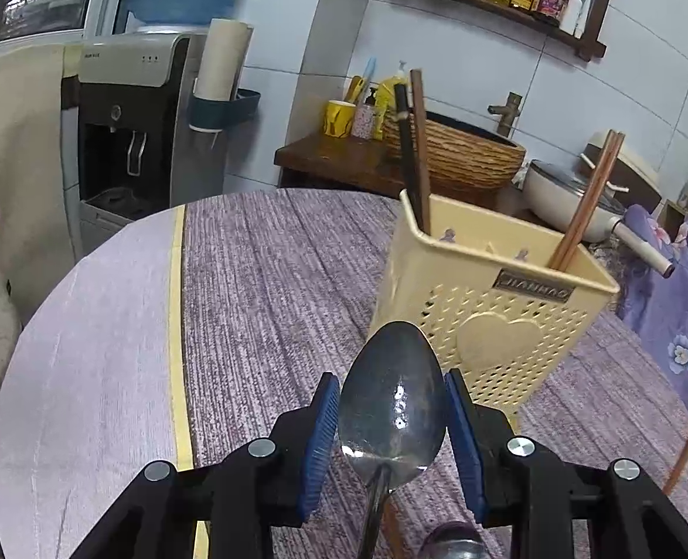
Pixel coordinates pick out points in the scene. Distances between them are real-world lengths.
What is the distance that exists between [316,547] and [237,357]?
0.520ft

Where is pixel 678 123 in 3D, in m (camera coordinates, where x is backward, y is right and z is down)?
(-0.774, 1.181, -0.593)

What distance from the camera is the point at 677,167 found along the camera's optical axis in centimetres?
85.3

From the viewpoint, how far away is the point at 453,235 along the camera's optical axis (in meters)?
0.23

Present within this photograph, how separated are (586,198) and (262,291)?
301mm

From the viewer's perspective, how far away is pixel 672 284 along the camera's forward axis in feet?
2.08

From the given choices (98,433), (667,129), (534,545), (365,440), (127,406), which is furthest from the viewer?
(667,129)

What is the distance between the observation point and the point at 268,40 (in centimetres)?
71.5

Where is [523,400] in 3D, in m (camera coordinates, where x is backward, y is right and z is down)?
(-0.239, 0.136, 0.094)

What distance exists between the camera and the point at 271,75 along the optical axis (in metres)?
0.76

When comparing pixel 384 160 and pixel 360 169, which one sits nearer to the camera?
pixel 360 169

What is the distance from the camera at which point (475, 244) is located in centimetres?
23.5

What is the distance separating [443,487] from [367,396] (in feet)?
0.49

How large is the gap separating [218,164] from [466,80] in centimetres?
79.7

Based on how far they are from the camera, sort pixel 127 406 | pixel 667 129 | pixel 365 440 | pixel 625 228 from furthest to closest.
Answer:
pixel 667 129, pixel 625 228, pixel 127 406, pixel 365 440

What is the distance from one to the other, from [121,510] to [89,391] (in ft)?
0.70

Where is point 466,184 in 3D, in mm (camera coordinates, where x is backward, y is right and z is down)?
(-779, 279, -222)

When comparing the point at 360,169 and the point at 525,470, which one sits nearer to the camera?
the point at 525,470

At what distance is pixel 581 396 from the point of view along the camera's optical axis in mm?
306

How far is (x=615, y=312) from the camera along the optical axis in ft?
2.29

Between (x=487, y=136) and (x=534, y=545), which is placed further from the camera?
(x=487, y=136)

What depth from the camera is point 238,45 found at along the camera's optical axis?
0.56 m

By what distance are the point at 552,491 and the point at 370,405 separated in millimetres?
70
